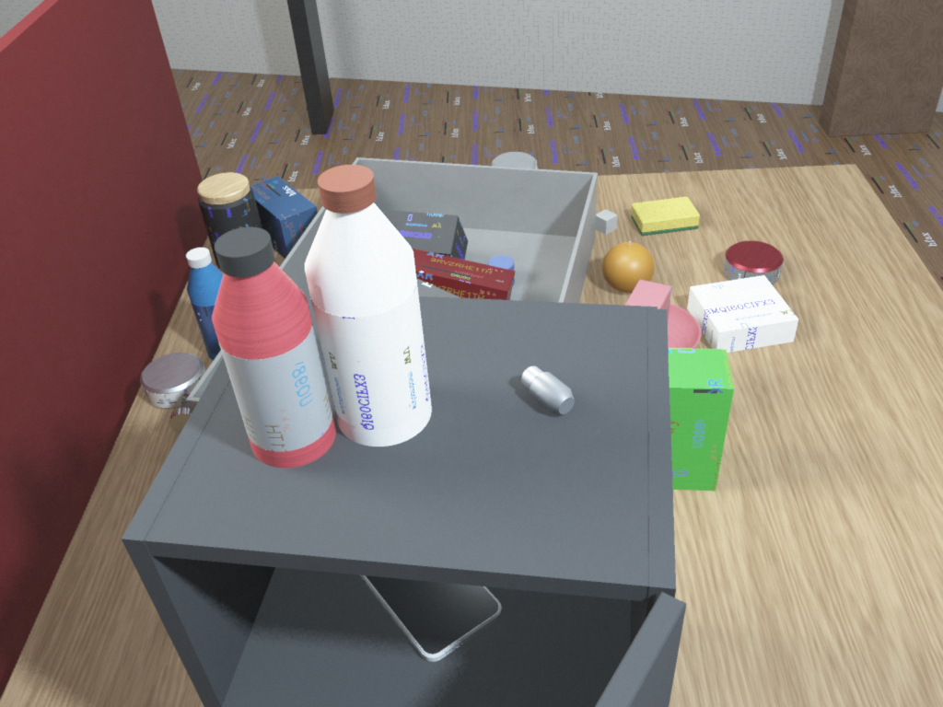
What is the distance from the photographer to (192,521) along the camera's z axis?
0.520 m

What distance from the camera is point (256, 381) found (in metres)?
0.503

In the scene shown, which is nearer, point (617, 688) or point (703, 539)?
point (617, 688)

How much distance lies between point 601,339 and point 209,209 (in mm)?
900

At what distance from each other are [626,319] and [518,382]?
4.08 inches

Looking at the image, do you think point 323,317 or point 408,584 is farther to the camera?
point 408,584

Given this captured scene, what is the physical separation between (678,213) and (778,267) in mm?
209

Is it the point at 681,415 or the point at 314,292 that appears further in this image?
the point at 681,415

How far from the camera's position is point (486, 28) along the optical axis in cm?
383.8

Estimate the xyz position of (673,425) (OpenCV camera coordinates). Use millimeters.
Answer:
(221, 79, 962)

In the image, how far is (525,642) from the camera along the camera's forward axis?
2.161ft

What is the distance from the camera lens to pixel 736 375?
1.175m

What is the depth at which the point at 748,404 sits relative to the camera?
1.130 meters

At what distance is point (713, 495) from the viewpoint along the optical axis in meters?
1.018

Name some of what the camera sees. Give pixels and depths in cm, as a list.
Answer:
- can (171, 378): 118.1 cm
- block (606, 222): 144.2 cm

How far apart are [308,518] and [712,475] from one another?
0.616 m

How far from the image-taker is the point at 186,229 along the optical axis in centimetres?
154.8

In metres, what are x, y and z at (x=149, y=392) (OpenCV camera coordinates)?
(-0.429, 0.052, 1.170)
